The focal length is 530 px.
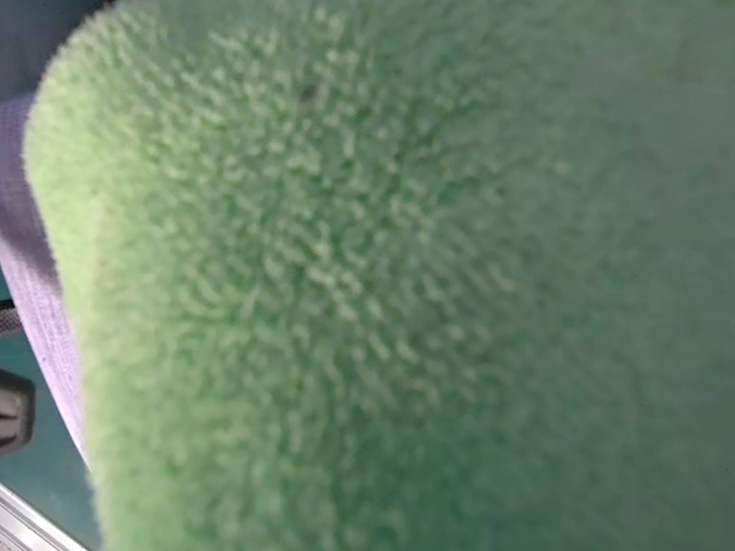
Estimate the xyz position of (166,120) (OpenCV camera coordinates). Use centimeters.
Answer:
(-2.3, -1.6, 5.6)

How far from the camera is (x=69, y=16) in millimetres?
145

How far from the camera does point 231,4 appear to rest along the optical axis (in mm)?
58

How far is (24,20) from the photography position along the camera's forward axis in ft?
0.50

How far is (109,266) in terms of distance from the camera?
0.06m

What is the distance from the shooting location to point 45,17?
0.487 feet

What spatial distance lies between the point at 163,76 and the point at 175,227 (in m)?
0.02

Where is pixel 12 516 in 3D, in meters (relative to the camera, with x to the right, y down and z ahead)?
(-0.211, 0.132, 0.301)

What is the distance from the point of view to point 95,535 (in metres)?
0.27

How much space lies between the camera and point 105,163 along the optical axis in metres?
0.06

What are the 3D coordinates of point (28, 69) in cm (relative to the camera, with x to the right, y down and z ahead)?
(-11.1, -6.3, 15.9)

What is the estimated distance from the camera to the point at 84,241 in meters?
0.06

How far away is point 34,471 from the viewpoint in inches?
10.68
